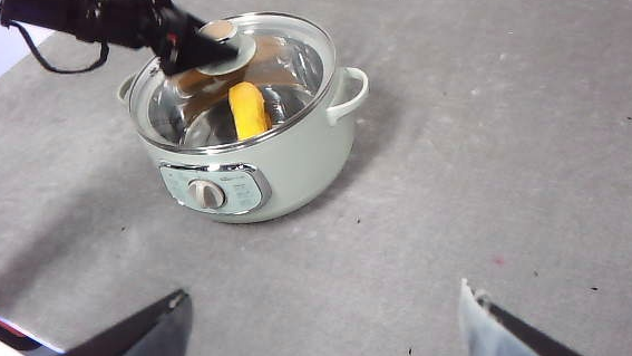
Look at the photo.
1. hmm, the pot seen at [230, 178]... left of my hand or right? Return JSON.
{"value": "left"}
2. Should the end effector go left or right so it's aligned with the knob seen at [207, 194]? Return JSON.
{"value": "left"}
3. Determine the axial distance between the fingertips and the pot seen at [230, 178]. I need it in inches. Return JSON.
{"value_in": 15}
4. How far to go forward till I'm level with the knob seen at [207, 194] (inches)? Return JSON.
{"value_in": 15}
